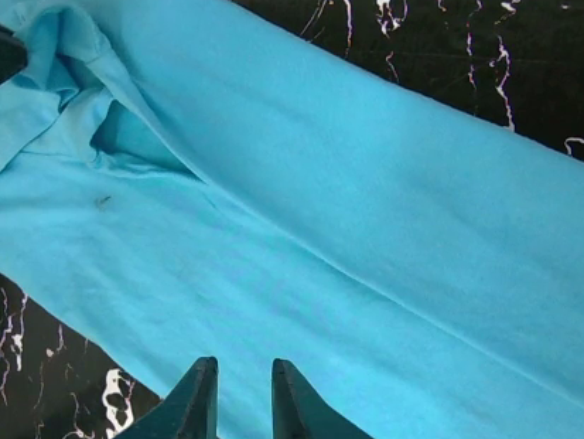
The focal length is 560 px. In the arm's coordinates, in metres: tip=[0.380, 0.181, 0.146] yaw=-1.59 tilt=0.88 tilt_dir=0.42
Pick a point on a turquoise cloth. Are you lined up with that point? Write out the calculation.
Turquoise cloth: at (191, 180)
Going straight down, the gripper lands at: (371, 314)
Offset right in the picture: about -0.095 m
Offset up in the picture: about 0.067 m
Picture right, in the arm's axes = (cos(yaw), sin(yaw)) = (cos(-1.59), sin(-1.59)) = (-0.019, -1.000)
Picture up, in the arm's axes = (-sin(yaw), cos(yaw)) = (1.000, -0.019)
Move = offset right * picture right + offset up * picture up = -0.095 * (-0.019, -1.000) + 0.067 * (1.000, -0.019) = (0.069, 0.094) m
Target = tip + move = (0.380, 0.181) + (0.069, 0.094) = (0.449, 0.275) m
Length of the move = sqrt(0.069^2 + 0.094^2) = 0.117 m
Lined up (within 0.02 m)? 0.117 >= 0.02, so no
